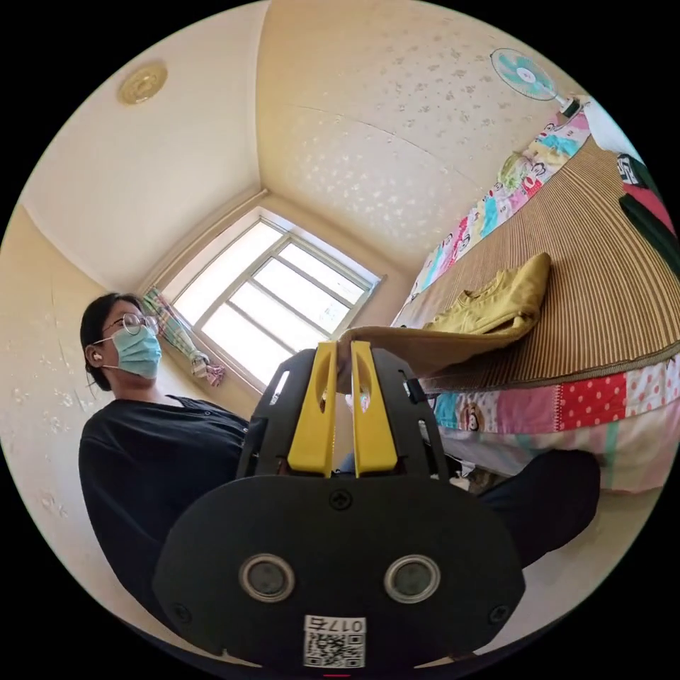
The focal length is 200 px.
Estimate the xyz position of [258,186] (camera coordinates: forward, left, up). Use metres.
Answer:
(2.333, 1.259, 2.493)

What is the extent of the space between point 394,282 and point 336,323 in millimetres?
915

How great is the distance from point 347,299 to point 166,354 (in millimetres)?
2374

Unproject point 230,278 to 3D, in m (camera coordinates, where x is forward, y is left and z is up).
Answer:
(2.337, 1.454, 0.921)

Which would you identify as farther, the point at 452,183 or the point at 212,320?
the point at 212,320

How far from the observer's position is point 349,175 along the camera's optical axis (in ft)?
5.48

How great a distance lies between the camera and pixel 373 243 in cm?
236.5

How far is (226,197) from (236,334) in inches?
77.70

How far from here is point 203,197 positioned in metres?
1.73

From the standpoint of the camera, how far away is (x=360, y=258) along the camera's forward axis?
2.42m

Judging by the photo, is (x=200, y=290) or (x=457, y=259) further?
(x=200, y=290)

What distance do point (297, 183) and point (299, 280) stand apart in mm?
1350

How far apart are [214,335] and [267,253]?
130.5 cm

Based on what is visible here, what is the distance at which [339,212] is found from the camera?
2.21 metres

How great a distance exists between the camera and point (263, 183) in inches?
90.73

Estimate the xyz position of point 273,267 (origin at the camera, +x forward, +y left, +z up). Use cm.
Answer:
(246.6, 88.2, 107.9)

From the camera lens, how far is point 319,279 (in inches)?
99.77

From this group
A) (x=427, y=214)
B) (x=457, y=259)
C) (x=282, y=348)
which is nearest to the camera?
(x=457, y=259)

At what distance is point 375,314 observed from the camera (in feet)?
7.55

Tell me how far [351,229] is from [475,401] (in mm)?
2597

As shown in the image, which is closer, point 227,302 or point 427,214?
point 427,214

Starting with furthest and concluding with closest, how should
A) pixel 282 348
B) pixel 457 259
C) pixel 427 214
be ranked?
pixel 282 348 → pixel 427 214 → pixel 457 259

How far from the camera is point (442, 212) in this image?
149.8 cm
